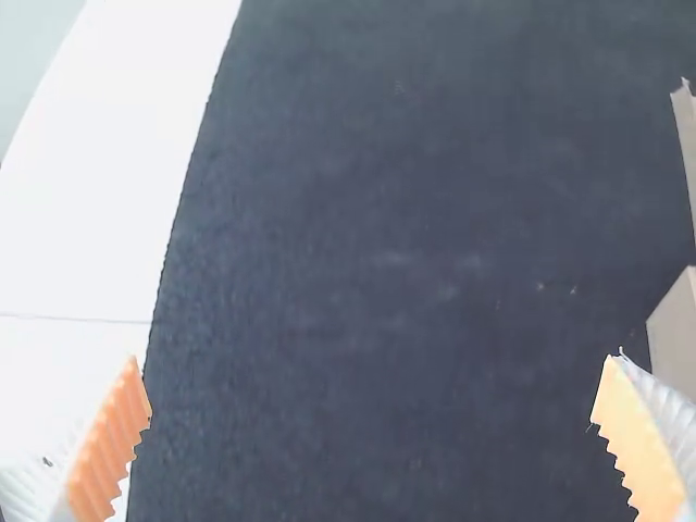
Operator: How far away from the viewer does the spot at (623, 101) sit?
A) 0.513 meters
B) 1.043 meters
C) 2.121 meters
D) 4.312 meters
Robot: A
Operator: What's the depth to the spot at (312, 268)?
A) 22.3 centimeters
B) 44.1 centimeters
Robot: B
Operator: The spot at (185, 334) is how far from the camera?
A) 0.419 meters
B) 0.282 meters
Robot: A
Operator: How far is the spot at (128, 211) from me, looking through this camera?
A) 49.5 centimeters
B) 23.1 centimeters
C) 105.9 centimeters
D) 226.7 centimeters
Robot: A
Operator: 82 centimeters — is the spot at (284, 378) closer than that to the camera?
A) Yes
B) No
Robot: A
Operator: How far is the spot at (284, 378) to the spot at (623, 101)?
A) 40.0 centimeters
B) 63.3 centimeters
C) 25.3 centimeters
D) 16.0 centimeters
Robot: A
